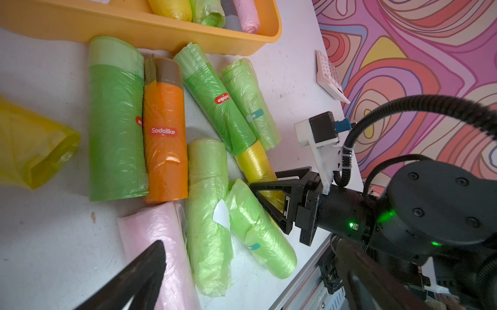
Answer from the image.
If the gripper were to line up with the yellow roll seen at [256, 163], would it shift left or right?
right

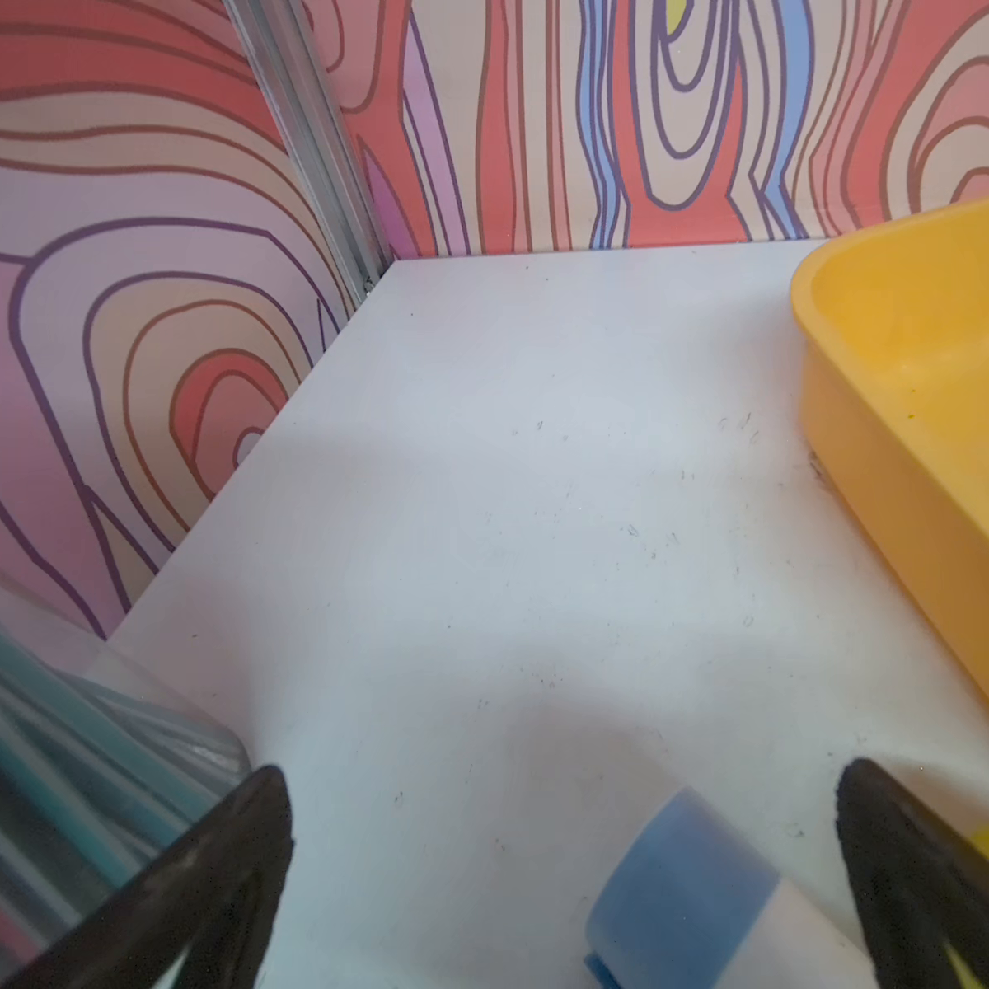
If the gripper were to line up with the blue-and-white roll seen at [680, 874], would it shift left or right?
right

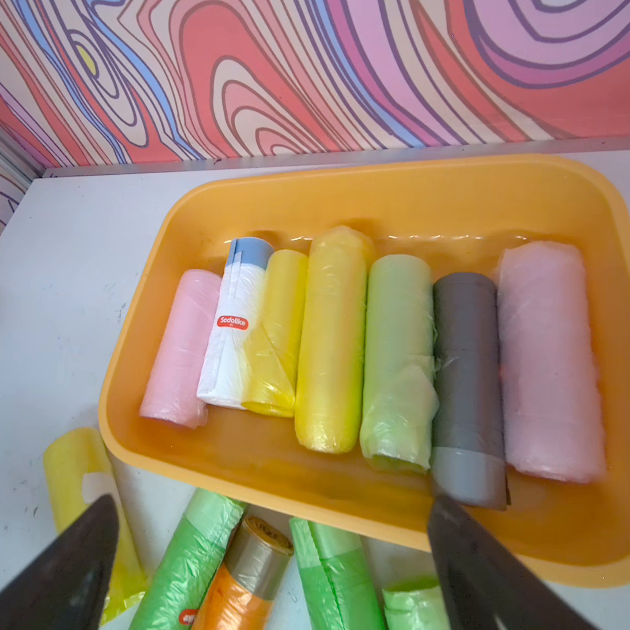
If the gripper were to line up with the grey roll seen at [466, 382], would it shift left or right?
right

